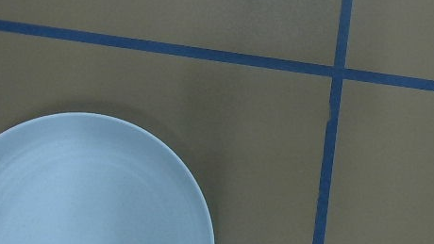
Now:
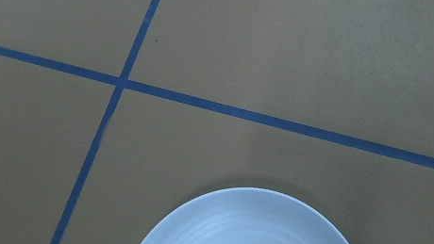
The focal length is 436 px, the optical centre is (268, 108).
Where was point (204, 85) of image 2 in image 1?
[2, 3]
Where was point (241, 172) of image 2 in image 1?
[59, 98]
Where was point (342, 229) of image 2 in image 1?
[177, 143]
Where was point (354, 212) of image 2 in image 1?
[189, 124]
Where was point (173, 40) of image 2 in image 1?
out of view
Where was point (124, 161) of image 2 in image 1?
out of view
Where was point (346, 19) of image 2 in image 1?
out of view
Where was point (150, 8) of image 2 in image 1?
out of view
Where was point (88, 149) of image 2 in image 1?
out of view
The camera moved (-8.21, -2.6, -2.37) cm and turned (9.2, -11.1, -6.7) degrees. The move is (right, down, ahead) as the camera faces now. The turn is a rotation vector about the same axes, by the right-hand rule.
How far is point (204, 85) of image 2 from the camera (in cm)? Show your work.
Same point in image 1: (2, 3)
Lens distortion: small
With the camera's turn undone = (2, 3) rotated by (-9.2, 11.1, 6.7) degrees = (120, 59)
Parallax in x = 120 - 204 = -84 px
Pixels from centre = 120 - 268 = -148 px
Depth = (focal length * move right - pixels from centre * move ahead) / parallax = (436 * (-8.21) - (-148) * (-2.37)) / (-84) = (-3579.56 - 350.76) / (-84) = -3930.32 / (-84) = 46.8 cm
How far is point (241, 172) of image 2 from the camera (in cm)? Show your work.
Same point in image 1: (59, 98)
Lens distortion: small
With the camera's turn undone = (59, 98) rotated by (-9.2, 11.1, 6.7) degrees = (153, 149)
Parallax in x = 153 - 241 = -88 px
Pixels from centre = 153 - 268 = -115 px
Depth = (focal length * move right - pixels from centre * move ahead) / parallax = (436 * (-8.21) - (-115) * (-2.37)) / (-88) = (-3579.56 - 272.55) / (-88) = -3852.11 / (-88) = 43.8 cm
